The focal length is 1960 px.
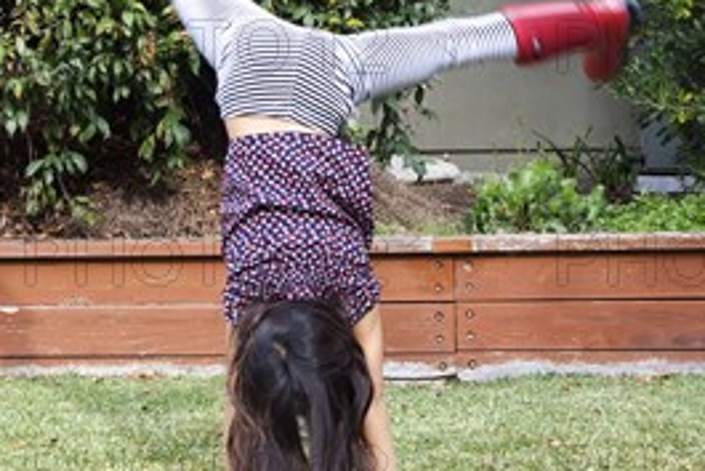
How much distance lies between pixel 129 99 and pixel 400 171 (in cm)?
297

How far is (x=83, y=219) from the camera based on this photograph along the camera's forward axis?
333 inches

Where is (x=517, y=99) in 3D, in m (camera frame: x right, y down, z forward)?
(1.08, -0.89, 12.88)

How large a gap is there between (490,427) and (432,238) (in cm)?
128

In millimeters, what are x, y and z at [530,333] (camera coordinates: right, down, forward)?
(725, 399, 8060)

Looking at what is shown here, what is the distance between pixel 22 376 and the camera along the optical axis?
8.05m

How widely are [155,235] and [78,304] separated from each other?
665 millimetres

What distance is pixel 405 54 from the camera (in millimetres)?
5278

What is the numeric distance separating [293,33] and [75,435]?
215 cm

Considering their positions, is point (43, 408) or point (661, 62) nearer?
point (43, 408)

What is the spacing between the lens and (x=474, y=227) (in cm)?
864

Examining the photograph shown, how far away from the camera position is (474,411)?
7238 millimetres

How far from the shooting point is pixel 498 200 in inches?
339

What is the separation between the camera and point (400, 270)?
8026 mm

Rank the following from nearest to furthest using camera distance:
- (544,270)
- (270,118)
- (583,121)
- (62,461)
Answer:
(270,118) → (62,461) → (544,270) → (583,121)

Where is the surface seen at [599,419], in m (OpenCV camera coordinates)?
(0.88, 0.65, 7.05)

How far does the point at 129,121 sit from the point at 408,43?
3.54 meters

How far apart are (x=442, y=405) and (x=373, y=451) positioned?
6.81 feet

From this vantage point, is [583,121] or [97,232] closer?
[97,232]

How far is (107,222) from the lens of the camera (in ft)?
28.4

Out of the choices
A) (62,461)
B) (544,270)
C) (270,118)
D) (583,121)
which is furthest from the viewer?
(583,121)

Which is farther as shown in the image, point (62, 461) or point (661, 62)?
point (661, 62)

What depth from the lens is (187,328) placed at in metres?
8.08
